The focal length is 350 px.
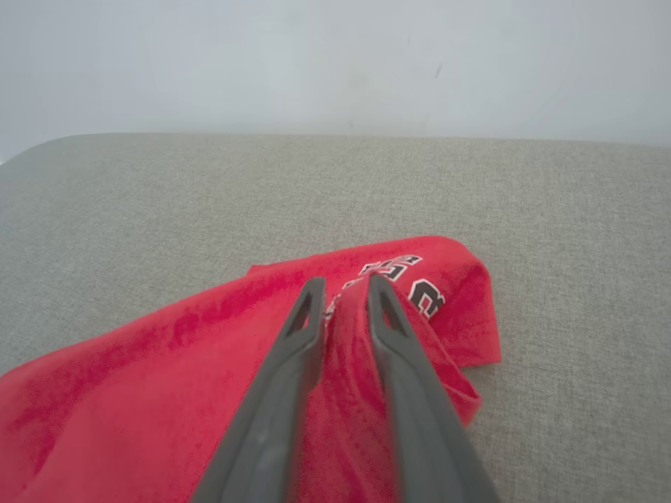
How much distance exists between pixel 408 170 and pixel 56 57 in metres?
0.65

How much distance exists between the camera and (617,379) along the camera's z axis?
0.438ft

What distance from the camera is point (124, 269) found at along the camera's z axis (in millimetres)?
257

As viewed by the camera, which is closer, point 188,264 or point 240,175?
point 188,264

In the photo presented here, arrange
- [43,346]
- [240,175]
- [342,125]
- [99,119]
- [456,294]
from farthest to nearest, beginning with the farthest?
[99,119]
[342,125]
[240,175]
[43,346]
[456,294]

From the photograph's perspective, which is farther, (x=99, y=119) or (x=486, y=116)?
(x=99, y=119)

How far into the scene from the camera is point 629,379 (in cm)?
13.2

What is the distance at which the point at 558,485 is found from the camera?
114 mm

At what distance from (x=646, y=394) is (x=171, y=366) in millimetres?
210

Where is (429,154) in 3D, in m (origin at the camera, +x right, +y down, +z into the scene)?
(0.080, -0.082, 0.292)

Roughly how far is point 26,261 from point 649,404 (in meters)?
0.43

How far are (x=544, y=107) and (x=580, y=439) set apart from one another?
0.39m

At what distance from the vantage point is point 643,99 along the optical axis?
344 mm

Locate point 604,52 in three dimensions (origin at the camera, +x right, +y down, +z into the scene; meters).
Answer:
(0.270, -0.202, 0.332)

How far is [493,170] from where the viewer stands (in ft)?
0.85

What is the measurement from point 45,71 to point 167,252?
60.5cm

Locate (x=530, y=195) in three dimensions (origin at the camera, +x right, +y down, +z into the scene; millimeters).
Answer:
(133, -38, 227)

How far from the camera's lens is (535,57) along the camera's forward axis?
1.175 ft

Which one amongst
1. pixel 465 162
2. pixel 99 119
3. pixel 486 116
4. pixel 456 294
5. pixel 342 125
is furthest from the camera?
pixel 99 119

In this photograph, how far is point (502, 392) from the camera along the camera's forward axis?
0.14 metres

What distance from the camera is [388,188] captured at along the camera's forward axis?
10.42 inches

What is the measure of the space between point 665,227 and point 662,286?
50 mm

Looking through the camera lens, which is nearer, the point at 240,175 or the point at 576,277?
the point at 576,277
